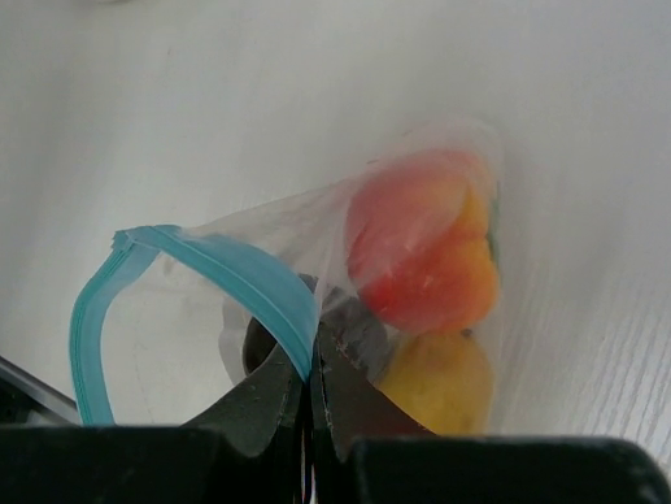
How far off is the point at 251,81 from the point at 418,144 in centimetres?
12.7

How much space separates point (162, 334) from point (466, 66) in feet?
0.81

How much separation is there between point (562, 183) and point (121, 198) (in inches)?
11.85

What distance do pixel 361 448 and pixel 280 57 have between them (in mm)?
340

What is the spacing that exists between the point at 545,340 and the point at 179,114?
0.932 ft

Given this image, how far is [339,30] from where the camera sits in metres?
0.33

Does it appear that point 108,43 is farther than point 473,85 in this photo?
Yes

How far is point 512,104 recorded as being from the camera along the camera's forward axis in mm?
290

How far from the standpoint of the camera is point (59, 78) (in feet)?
1.34

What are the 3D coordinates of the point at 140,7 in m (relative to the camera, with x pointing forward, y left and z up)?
(0.385, 0.149, 0.187)

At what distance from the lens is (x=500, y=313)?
28.3 centimetres

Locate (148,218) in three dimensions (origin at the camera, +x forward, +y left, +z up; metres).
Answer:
(0.368, 0.137, 0.024)

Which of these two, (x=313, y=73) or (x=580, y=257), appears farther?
(x=313, y=73)

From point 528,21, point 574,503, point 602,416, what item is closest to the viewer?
point 574,503

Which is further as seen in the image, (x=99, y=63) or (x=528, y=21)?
(x=99, y=63)

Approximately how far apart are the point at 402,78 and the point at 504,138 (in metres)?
0.07

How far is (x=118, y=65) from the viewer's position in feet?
1.27

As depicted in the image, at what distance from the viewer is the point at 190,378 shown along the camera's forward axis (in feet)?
1.06

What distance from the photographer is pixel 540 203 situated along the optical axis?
0.28 meters

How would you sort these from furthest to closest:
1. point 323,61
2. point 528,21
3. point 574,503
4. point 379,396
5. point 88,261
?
point 88,261 → point 323,61 → point 528,21 → point 379,396 → point 574,503

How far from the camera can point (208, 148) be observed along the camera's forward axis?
0.35 m

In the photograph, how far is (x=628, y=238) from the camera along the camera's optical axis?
0.27 m

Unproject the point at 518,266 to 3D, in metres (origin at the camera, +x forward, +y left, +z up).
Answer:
(0.282, -0.100, -0.008)
